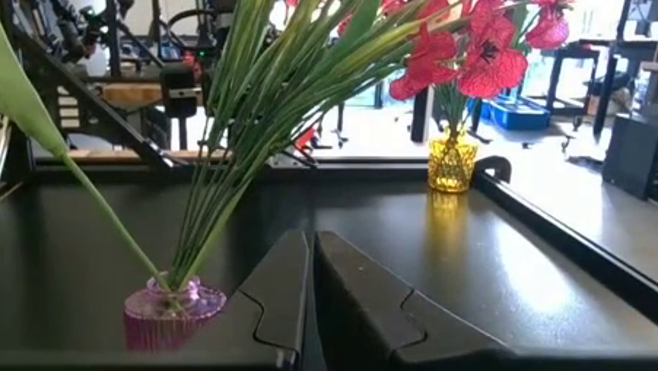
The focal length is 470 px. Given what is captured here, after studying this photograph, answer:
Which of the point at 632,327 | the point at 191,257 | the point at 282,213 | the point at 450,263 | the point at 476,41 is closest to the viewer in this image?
the point at 476,41

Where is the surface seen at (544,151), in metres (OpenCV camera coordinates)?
(1.882, -0.305, 4.406)

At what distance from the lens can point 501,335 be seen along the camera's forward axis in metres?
0.414

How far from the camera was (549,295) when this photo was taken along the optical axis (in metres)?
0.480

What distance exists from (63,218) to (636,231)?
2.999 meters

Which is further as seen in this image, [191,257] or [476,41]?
[191,257]

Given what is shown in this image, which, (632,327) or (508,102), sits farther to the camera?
(508,102)

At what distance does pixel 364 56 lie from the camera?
246mm

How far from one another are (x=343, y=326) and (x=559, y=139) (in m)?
5.048

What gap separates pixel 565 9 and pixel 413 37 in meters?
0.061

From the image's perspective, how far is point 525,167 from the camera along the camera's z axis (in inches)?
153.70

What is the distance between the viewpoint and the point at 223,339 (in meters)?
0.059

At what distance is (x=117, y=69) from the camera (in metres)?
1.845

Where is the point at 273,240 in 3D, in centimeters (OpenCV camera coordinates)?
(-6.7, 6.4, 55.6)

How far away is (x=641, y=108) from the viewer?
3.532 metres

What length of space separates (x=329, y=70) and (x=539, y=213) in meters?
0.477

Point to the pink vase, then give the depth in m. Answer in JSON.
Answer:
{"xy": [174, 313], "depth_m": 0.296}

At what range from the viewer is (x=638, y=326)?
1.449ft
